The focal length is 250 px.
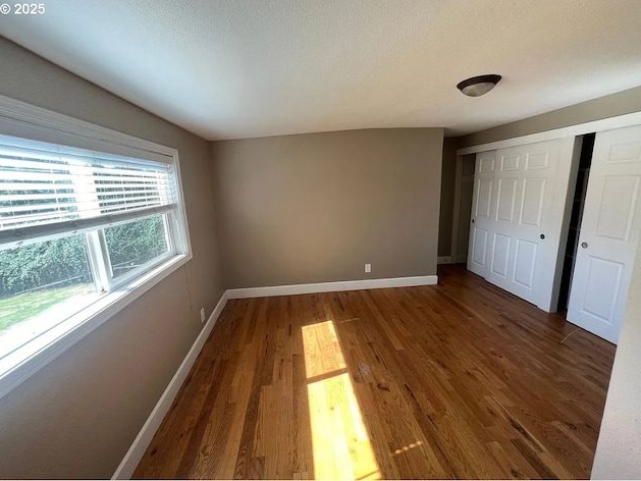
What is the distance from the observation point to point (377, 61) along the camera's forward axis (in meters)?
1.35

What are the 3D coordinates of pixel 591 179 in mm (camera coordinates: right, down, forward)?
(2592, -580, 2387)

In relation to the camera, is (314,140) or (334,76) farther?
(314,140)

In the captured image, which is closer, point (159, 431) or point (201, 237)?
point (159, 431)

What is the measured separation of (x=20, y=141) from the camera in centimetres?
100

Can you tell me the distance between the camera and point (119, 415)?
137 cm

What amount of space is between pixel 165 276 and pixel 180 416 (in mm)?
980

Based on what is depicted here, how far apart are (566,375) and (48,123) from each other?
3558 millimetres

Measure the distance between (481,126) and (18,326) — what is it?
4479mm

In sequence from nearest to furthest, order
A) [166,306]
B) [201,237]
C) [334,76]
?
[334,76] → [166,306] → [201,237]

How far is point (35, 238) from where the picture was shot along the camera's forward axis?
1.00 metres

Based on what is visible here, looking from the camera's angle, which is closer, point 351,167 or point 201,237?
point 201,237

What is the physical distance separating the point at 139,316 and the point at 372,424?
1.64m

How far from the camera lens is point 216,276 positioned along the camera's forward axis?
10.6ft

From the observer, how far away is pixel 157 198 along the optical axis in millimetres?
2032

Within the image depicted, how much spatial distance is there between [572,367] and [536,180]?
6.57 ft

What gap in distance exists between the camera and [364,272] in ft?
12.2

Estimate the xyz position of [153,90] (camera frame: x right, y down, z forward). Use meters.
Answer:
(-0.99, -0.89, 1.51)

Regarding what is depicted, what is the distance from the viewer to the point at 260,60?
128cm

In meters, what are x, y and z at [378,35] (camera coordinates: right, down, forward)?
(0.26, -0.90, 1.11)

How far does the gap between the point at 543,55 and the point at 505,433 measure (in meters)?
2.19

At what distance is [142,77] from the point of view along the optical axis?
1.34 metres

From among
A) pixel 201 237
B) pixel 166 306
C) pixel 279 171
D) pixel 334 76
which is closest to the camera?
pixel 334 76
